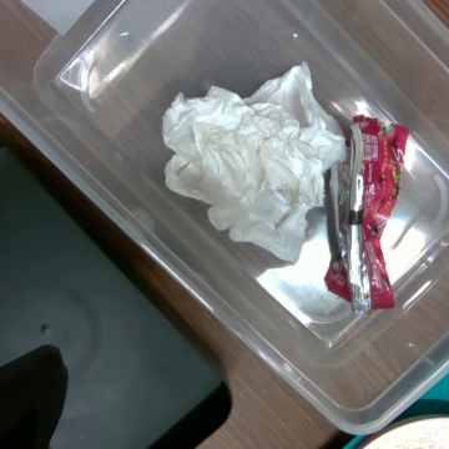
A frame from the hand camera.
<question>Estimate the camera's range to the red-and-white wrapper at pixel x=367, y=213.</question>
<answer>~27.8 cm</answer>
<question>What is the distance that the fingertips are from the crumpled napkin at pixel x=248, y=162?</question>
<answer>~18.5 cm</answer>
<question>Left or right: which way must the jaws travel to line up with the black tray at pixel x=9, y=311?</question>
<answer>left</answer>
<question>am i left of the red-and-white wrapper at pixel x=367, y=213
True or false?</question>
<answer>true</answer>
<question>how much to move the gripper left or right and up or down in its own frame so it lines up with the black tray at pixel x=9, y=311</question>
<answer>left 19.7 cm, down 12.6 cm</answer>
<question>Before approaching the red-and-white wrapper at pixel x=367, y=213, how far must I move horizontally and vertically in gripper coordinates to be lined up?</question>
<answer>right 7.3 cm, down 4.3 cm</answer>
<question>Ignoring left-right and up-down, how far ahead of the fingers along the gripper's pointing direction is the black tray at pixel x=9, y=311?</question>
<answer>~18.2 cm</answer>
